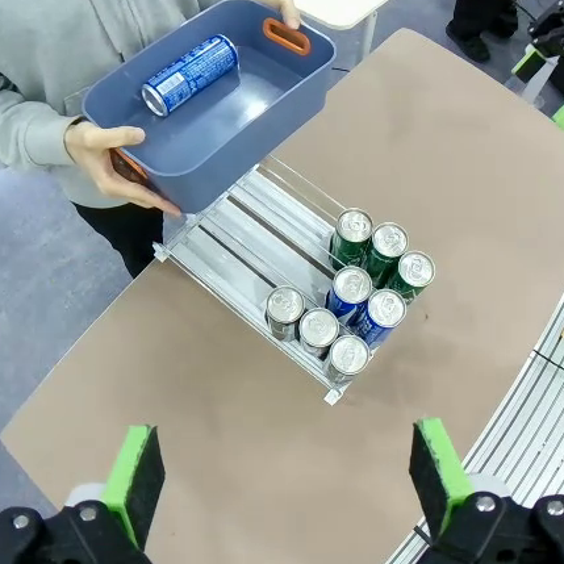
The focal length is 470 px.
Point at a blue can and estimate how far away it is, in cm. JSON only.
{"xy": [201, 66], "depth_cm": 55.9}
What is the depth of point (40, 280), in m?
1.695
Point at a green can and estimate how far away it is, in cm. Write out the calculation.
Pixel: (354, 228)
Opposite edges: (332, 234), (367, 246)
Size in pixels = sqrt((367 - 332)**2 + (246 - 234)**2) = 37 px
Physical size ~ 5.1 cm
Distance = focal length * physical size / size in pixels = 470 * 5.1 / 37 = 64.8 cm
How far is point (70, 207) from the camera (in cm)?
180.5
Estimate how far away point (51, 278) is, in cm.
170.0
